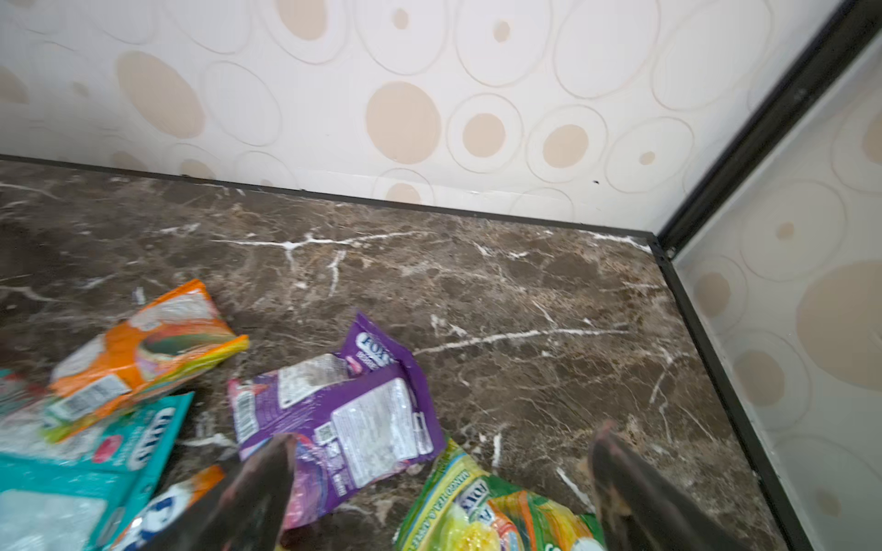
To grab the teal packet seen at x=78, y=486, do I steer left or right? Use a full sentence.

The teal packet seen at x=78, y=486 lies to the gripper's left.

How much higher or lower than the tool line is the green packet seen at x=473, y=511, as seen by the wrist camera (cm)? Use a full sentence.

Seen from the wrist camera, the green packet seen at x=473, y=511 sits off the gripper axis vertically, at 15.1 centimeters down.

wrist view, fingers at the teal packet seen at x=78, y=486, up or down? Use a full sentence.

In the wrist camera image, pointing straight at the teal packet seen at x=78, y=486 requires the gripper to move down.

What's the approach-axis offset to the green packet seen at x=473, y=511 from the fingertips (cm)? Use a full sentence.

Counting only the direction the gripper points, the green packet seen at x=473, y=511 is ahead of the jaw tips by 6.3 centimeters.

Check whether the green packet seen at x=473, y=511 lies right of the TCP. (yes/no)

Yes

How far does the hand need to go straight ahead to be even with the teal packet seen at x=78, y=486 (cm)? Use a full sentence.

Depth-wise, along the approach, the teal packet seen at x=78, y=486 lies in front of the fingers by 6.6 centimeters.

